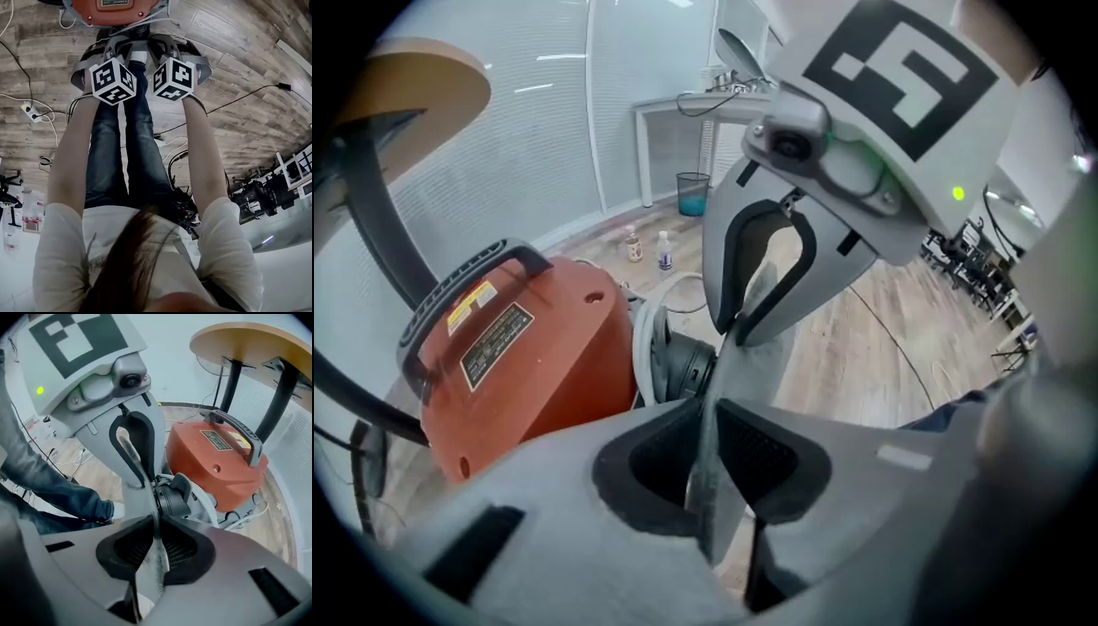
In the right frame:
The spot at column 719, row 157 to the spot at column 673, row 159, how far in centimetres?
approximately 66.7 cm
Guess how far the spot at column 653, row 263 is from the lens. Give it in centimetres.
approximately 84.6 cm
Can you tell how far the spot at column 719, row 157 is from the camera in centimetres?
approximately 168.1 cm
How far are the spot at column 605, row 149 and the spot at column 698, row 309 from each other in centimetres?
approximately 116.9 cm
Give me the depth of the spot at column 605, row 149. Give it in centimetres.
approximately 84.9 cm
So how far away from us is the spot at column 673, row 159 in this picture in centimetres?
approximately 131.7 cm
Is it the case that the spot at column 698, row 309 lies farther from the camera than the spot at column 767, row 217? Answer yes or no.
yes
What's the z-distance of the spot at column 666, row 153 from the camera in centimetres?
approximately 122.4 cm
